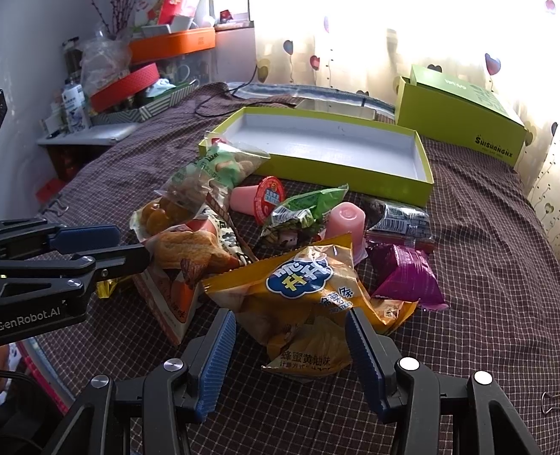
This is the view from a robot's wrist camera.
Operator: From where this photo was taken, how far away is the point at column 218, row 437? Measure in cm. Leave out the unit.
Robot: 11
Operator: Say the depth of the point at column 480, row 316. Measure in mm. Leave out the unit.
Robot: 161
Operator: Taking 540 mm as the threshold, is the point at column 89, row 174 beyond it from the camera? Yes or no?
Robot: No.
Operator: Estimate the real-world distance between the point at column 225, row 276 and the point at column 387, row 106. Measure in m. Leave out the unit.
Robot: 0.57
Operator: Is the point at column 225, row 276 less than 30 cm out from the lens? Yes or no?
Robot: Yes.
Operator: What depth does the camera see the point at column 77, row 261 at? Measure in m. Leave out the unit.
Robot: 0.10
